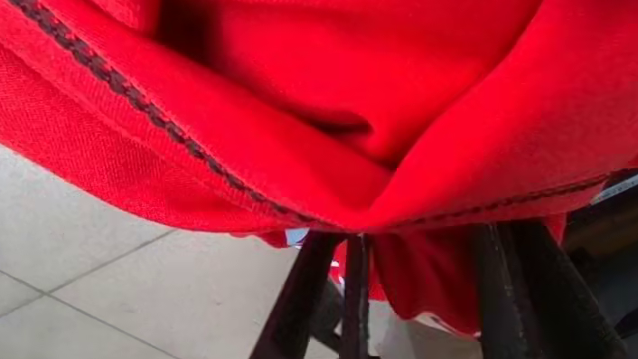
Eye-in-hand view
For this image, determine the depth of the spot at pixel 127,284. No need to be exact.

The depth is 85 centimeters.

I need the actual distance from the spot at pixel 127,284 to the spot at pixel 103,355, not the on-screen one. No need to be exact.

~21 centimeters

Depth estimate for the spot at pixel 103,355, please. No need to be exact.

The depth is 98 centimeters.

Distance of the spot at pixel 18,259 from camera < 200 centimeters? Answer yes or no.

yes

